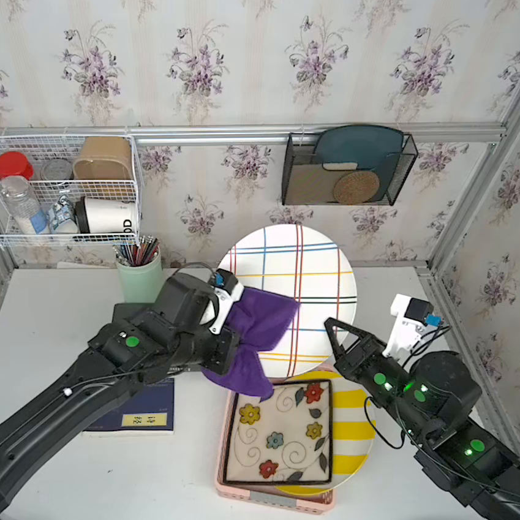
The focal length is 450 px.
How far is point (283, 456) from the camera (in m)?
0.844
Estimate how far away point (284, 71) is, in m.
0.902
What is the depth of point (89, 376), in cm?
48.4
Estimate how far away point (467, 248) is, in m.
1.161
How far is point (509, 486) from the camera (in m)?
0.490
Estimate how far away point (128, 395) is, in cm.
51.8
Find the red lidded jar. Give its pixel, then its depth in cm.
(8, 164), 93.7 cm
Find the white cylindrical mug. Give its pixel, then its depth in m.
(94, 215), 0.960 m
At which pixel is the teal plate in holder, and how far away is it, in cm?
(370, 147), 93.9 cm
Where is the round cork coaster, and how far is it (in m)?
(353, 187), 0.988 m
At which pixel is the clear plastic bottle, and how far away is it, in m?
(19, 207), 0.935 m
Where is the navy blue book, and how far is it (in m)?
(149, 409), 0.952 m
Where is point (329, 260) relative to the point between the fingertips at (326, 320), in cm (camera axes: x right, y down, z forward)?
0.8, -9.4, 1.3
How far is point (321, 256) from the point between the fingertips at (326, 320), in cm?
10.1
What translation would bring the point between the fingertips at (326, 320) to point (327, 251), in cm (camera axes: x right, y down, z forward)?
0.4, -10.8, 1.3
